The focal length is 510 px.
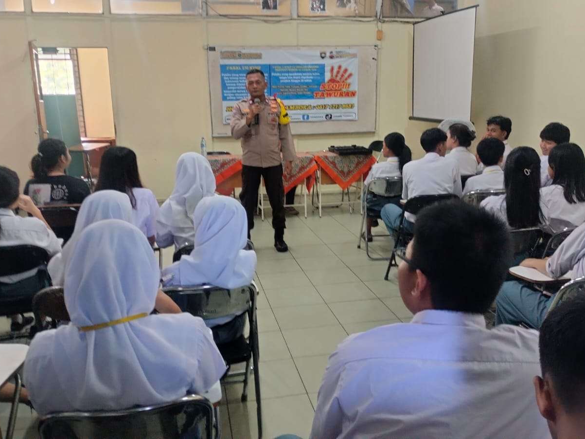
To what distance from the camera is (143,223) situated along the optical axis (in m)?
3.18

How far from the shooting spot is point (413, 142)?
7.53 metres

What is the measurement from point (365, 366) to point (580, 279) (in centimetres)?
133

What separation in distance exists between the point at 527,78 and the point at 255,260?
4706 millimetres

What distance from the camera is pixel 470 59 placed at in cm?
572

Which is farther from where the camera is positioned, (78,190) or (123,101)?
(123,101)

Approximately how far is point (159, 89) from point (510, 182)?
5.07 m

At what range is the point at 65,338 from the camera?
1.41 meters

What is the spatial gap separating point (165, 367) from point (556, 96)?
5205 mm

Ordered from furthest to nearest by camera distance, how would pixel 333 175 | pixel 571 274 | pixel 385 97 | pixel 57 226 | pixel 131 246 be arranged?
pixel 385 97 → pixel 333 175 → pixel 57 226 → pixel 571 274 → pixel 131 246

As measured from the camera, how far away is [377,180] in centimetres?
445

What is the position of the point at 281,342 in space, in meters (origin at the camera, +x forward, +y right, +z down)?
(3.05, -0.06, 0.73)

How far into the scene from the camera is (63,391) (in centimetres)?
139

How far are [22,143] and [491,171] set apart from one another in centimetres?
565

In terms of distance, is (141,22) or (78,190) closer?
(78,190)

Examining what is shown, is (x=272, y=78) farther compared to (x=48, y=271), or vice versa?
(x=272, y=78)

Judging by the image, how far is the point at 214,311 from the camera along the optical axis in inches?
84.0

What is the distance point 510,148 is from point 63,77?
6773 mm

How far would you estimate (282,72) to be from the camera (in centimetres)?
689

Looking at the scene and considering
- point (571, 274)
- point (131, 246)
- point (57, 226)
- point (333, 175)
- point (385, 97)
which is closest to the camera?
point (131, 246)

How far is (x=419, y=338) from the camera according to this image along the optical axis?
1.01 meters

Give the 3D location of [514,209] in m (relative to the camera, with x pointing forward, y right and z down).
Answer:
(2.81, 1.22, -0.05)

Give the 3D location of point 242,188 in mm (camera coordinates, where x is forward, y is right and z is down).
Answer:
(5067, -490, -308)
